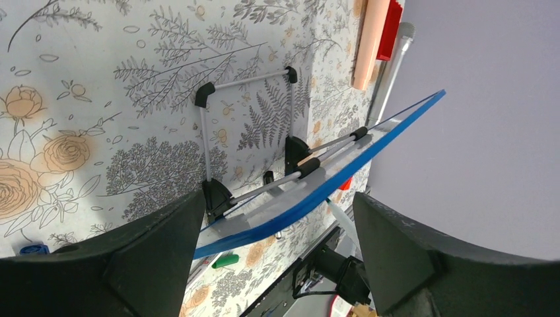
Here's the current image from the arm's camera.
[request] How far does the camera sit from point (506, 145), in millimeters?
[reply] Point (506, 145) appears at a camera distance of 634 millimeters.
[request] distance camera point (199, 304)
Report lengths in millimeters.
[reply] The estimated depth of point (199, 304) from the camera is 367 millimeters.
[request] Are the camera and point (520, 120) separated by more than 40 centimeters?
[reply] yes
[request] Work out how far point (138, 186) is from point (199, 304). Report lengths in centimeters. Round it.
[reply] The distance from point (138, 186) to point (199, 304) is 20 centimeters.
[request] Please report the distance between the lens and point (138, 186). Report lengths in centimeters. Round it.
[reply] In camera coordinates, point (138, 186) has a depth of 24 centimeters.
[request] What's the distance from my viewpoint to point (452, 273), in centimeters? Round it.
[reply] In this image, the depth of point (452, 273) is roughly 6 centimeters.
